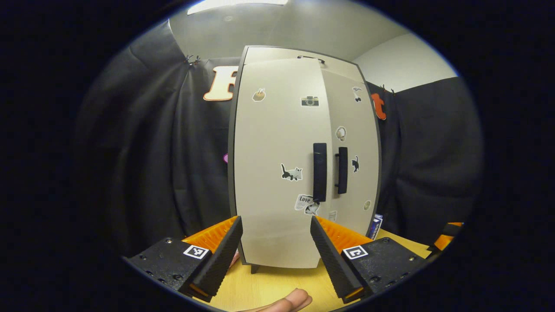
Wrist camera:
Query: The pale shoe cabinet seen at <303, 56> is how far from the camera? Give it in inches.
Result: Close to 18.1 inches.
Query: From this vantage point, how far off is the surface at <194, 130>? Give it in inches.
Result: Maybe 25.9 inches.
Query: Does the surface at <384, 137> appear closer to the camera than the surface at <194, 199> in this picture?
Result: Nope.
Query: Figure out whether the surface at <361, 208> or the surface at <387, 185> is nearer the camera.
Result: The surface at <361, 208>, it seems.
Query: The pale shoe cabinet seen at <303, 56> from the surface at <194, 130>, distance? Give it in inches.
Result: Around 27.9 inches, point to point.
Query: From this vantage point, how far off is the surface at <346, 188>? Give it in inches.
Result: Somewhere near 16.1 inches.
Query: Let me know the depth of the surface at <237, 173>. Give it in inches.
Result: 15.5 inches, roughly.
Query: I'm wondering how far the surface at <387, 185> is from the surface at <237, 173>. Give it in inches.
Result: roughly 50.0 inches
